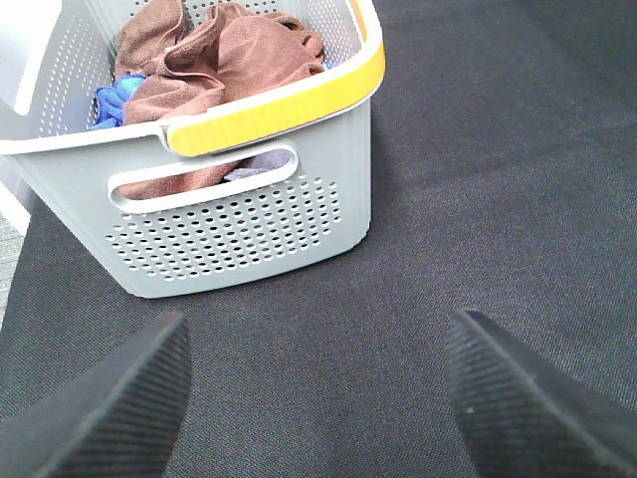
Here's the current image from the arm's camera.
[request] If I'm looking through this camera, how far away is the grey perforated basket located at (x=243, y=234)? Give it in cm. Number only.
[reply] 37.2
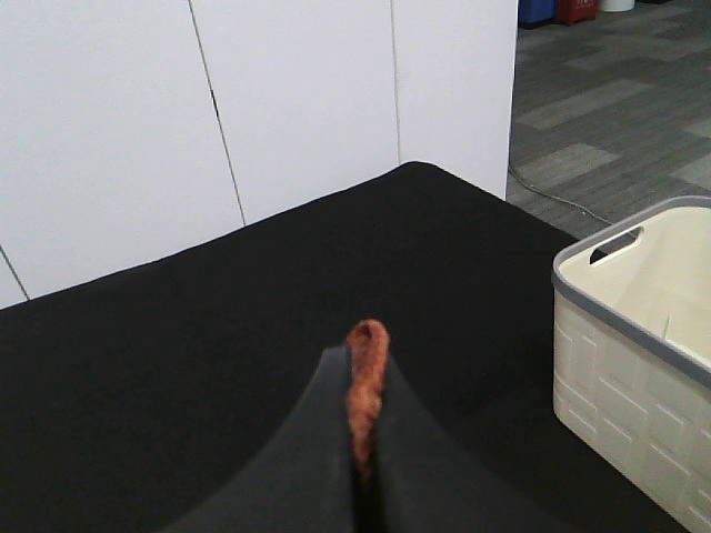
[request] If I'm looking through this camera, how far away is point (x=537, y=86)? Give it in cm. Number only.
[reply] 349.4
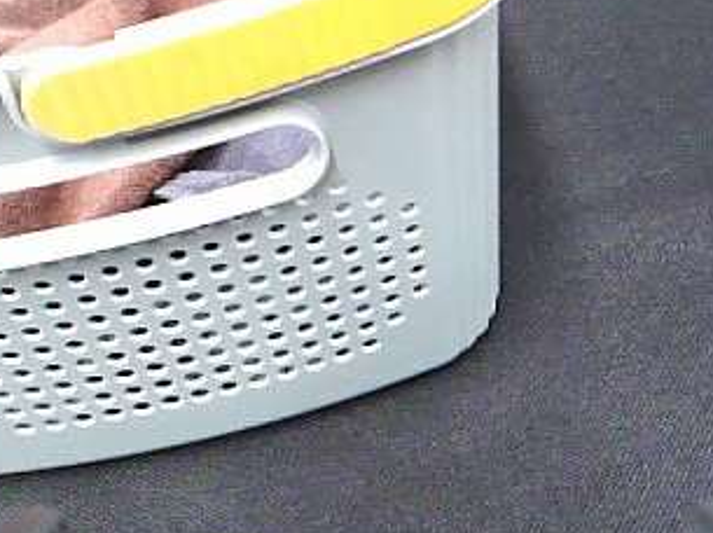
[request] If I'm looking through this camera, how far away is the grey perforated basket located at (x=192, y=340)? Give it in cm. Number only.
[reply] 37.7
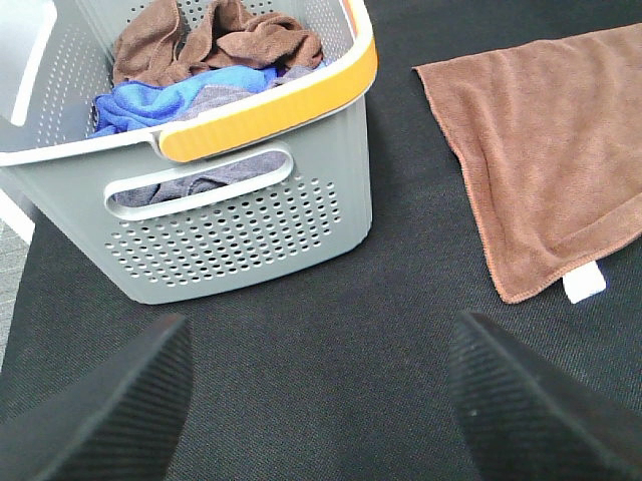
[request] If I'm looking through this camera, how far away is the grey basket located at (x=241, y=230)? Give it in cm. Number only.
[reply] 36.6
